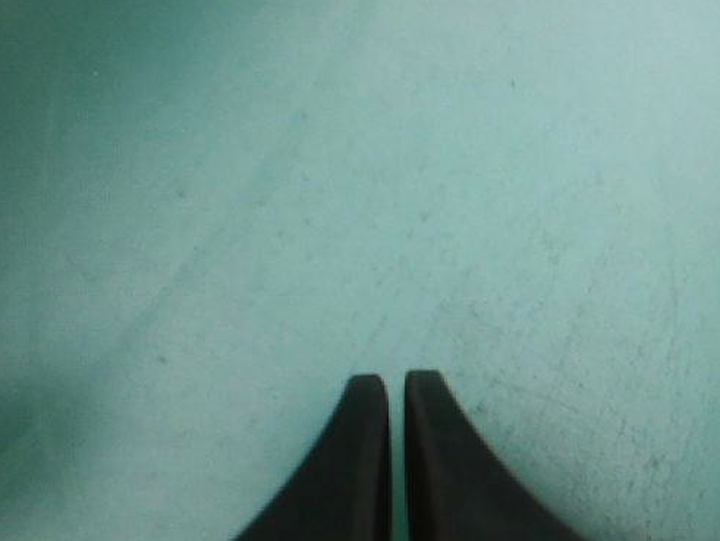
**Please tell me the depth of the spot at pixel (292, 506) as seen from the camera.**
0.081 m

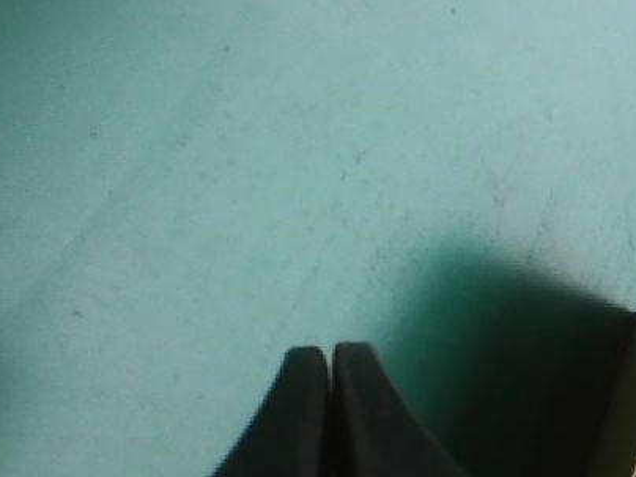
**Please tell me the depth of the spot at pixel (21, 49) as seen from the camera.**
0.203 m

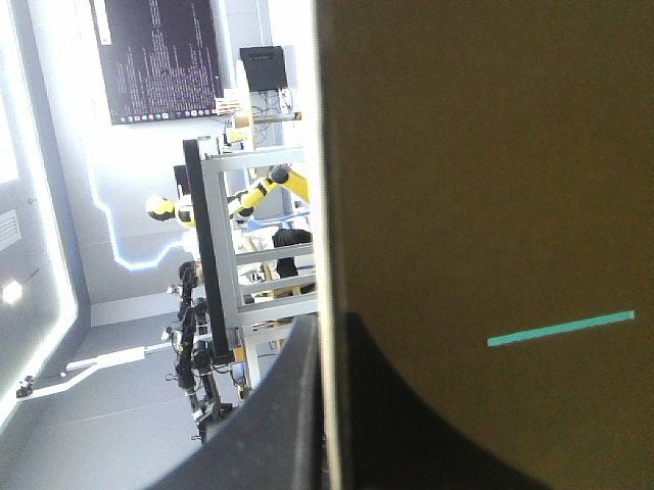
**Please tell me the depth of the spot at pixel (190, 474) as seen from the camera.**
0.062 m

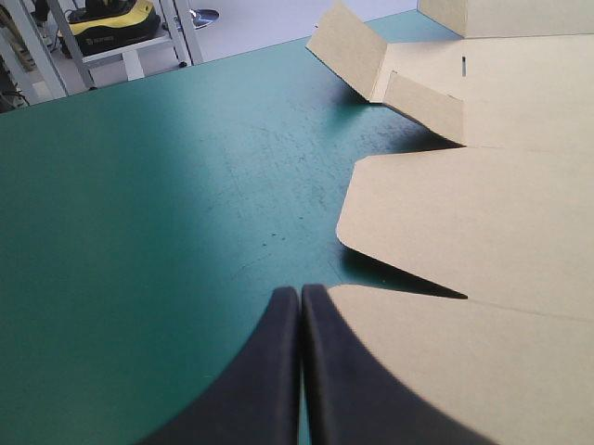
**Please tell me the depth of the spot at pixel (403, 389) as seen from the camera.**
0.072 m

